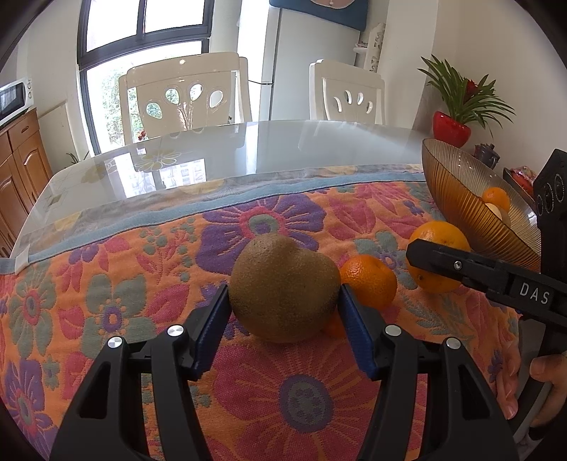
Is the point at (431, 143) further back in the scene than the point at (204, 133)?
no

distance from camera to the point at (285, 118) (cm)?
101.1

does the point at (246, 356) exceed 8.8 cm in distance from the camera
yes

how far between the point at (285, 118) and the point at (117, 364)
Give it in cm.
115.5

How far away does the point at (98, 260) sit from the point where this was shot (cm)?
13.5

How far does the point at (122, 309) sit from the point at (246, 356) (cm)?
9.2

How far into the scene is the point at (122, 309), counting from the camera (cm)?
11.6

